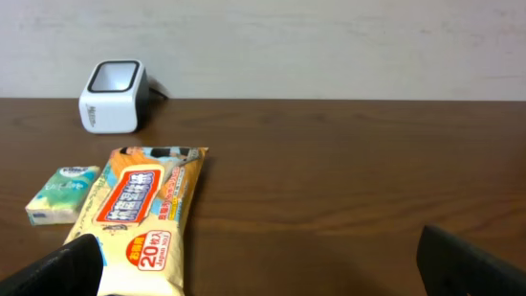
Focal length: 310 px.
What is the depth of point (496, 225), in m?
0.320
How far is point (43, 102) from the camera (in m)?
0.609
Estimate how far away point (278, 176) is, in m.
0.397
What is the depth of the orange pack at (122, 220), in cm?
29.8
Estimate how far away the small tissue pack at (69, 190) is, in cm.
32.2
